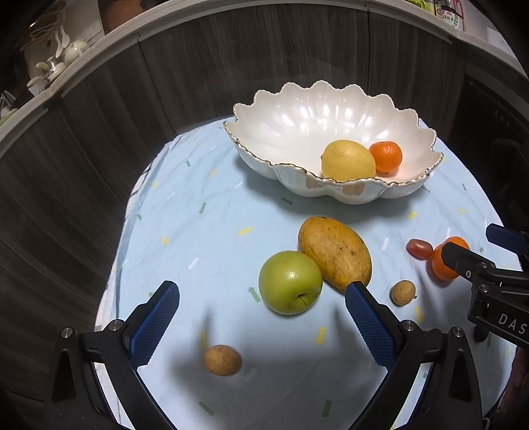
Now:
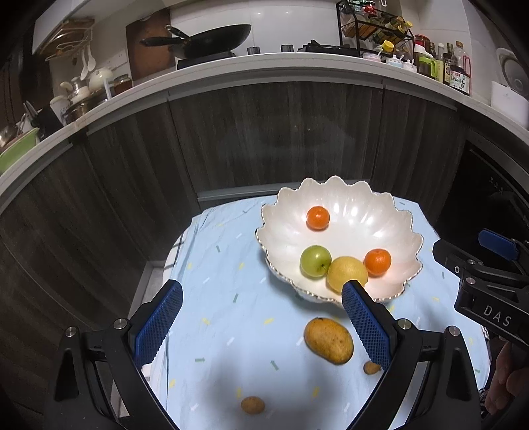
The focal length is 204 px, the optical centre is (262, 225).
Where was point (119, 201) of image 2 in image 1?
[98, 157]
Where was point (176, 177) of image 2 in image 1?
[152, 117]
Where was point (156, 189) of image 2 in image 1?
[134, 134]
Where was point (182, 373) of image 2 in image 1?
hidden
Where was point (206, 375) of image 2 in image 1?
hidden
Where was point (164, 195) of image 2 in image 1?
[142, 139]
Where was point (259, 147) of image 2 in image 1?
[237, 71]
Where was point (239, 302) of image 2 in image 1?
[207, 212]
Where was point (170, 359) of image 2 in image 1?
[122, 296]
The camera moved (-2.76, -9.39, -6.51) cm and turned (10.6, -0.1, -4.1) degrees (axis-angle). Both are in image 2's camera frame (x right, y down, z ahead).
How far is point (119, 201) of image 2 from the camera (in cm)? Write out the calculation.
Match in image 1: (98, 157)
Lens distortion: too large to triangulate
Depth by eye ≈ 63.0 cm
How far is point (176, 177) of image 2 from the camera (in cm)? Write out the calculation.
Match in image 1: (152, 117)
Lens distortion: too large to triangulate
Depth by eye ≈ 58.2 cm
